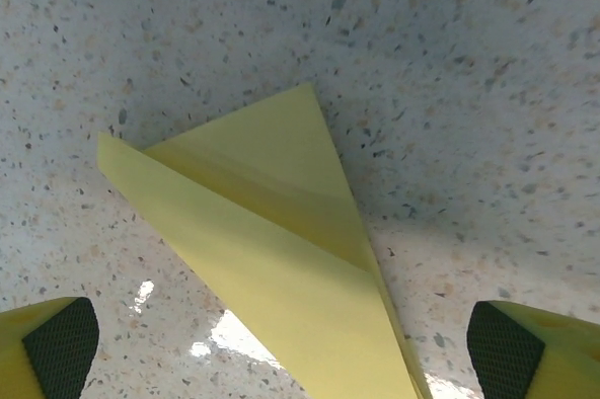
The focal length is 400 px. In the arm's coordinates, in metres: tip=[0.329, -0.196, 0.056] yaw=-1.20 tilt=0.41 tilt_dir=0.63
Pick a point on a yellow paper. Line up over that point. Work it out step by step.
Yellow paper: pixel (245, 192)
Spot straight below the gripper: (294, 268)
Gap right in the image: about -0.018 m
Gap up in the image: about 0.024 m
Image right, in the arm's axes = (cos(yaw), sin(yaw)) = (cos(-1.20), sin(-1.20)) = (0.362, -0.932)
Image up, in the arm's axes = (-sin(yaw), cos(yaw)) = (0.932, 0.362)
Move = gap right * image right + gap up * image up = -0.018 * (0.362, -0.932) + 0.024 * (0.932, 0.362) = (0.016, 0.025) m
New position = tip + move = (0.329, -0.196) + (0.016, 0.025) = (0.345, -0.171) m
Distance to move = sqrt(0.016^2 + 0.025^2) = 0.030 m
Lined up before the move (within 0.02 m)? 0.030 >= 0.02, so no
